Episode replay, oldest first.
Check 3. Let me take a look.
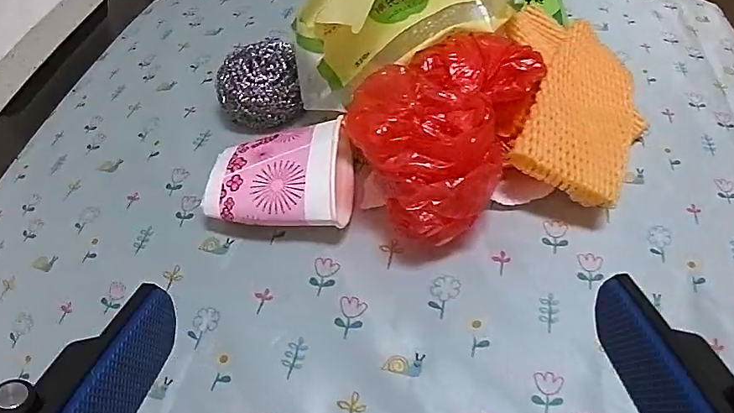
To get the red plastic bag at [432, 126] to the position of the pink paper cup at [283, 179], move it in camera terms 3.2 in left, 1.2 in down and 1.2 in forward.
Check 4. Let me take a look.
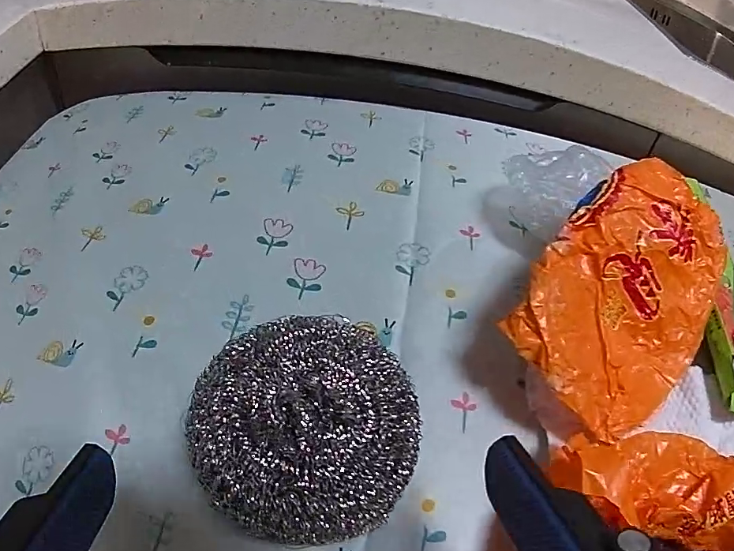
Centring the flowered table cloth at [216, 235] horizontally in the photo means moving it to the right.
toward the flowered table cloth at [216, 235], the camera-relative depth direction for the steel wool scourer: farther
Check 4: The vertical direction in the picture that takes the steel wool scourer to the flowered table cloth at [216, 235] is up.
